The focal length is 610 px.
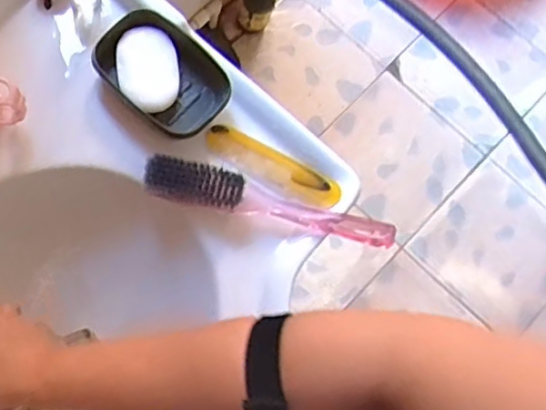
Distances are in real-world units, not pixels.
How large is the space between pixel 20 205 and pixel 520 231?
1262 millimetres

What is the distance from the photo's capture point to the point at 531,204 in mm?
1592

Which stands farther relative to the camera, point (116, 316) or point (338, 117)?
point (338, 117)

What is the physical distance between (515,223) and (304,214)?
1085 millimetres

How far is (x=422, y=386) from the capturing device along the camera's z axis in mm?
306

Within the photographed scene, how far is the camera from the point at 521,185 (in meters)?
1.59

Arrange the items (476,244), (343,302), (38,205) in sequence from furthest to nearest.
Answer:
(476,244) → (343,302) → (38,205)

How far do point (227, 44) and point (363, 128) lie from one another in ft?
1.23

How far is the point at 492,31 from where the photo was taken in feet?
5.44

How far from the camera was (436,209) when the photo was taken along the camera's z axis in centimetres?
155.4

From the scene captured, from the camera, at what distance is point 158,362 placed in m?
0.36

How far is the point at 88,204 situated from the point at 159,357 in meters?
0.28

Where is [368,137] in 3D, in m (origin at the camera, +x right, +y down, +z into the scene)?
(0.204, -0.157, 1.516)

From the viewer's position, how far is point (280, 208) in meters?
0.60

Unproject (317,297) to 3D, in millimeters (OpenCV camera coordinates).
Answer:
(86, 207, 1433)

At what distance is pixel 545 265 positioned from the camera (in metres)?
1.53

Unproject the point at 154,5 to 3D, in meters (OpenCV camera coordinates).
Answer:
(-0.119, -0.199, 0.598)

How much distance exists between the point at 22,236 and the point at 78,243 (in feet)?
0.20

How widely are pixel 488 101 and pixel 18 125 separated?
126.8 centimetres

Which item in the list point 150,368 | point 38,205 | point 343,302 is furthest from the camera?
point 343,302

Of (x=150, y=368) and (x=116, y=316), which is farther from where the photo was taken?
(x=116, y=316)

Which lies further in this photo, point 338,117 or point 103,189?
point 338,117

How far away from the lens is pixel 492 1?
166.8 cm
